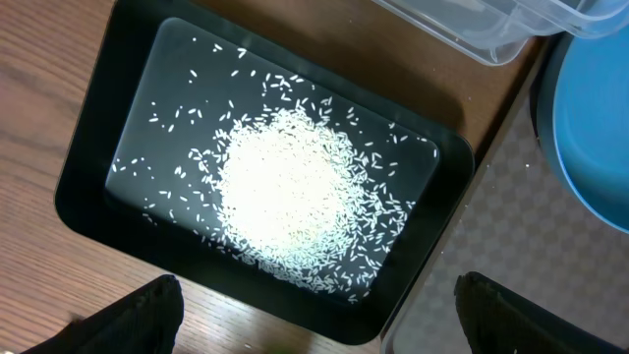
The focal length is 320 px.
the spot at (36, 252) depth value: 0.287 m
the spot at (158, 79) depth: 0.251 m
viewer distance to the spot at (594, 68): 0.248 m
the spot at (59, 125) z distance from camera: 0.263 m
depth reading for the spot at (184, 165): 0.265 m
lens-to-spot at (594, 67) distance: 0.248 m
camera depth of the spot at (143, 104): 0.255 m
